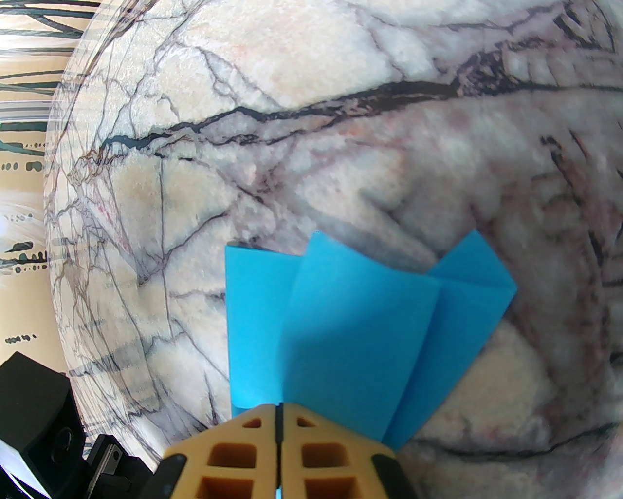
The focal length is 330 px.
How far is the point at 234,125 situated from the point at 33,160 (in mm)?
677

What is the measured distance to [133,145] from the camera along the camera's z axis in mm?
150

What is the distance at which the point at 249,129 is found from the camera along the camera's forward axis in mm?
91

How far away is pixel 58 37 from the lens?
0.287 metres

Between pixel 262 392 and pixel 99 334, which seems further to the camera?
pixel 99 334

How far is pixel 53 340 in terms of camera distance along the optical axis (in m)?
0.560

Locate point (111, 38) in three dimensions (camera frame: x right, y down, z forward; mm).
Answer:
(-135, -169, 186)

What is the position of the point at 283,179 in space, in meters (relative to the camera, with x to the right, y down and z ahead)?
(0.000, -0.019, 0.085)

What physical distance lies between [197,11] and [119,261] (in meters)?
0.143

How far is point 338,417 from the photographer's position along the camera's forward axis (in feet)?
0.247

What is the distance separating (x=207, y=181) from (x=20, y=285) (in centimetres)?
66.1

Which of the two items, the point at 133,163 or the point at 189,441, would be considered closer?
the point at 189,441

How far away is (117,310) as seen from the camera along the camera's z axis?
0.192m

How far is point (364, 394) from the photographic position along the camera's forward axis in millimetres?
70

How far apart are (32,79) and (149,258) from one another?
540 mm

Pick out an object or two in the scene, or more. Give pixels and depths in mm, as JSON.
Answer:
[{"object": "folded sheet", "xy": [360, 331], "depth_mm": 70}]

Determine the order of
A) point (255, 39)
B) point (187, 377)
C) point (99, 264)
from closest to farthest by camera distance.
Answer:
point (255, 39), point (187, 377), point (99, 264)

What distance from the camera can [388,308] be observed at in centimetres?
6.5
